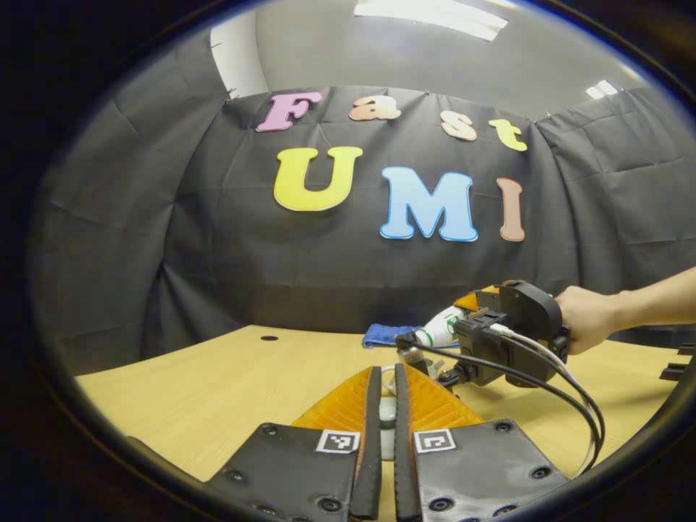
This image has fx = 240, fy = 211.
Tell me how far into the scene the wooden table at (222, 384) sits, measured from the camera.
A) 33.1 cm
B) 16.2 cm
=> A
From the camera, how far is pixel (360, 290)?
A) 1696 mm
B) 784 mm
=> B
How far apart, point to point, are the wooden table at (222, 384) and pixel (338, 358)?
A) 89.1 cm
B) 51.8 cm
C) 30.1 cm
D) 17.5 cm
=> C
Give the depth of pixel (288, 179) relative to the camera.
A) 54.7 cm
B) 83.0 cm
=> B
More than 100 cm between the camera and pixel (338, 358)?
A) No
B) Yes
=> A
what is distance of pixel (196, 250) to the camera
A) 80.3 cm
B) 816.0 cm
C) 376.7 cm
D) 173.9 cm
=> A
